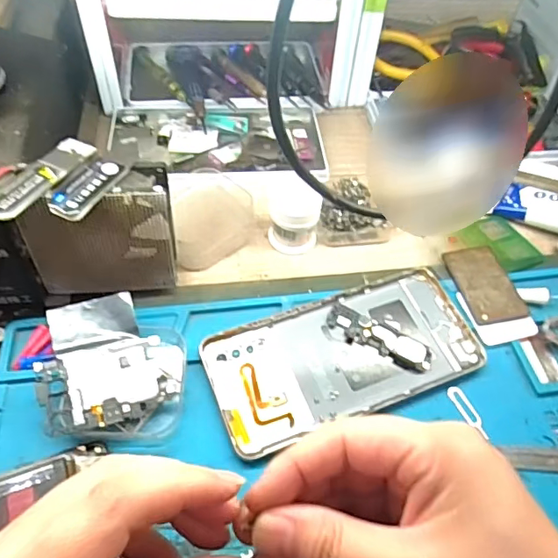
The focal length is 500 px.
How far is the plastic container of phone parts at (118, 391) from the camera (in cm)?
27.3
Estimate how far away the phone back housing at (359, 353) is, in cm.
30.0
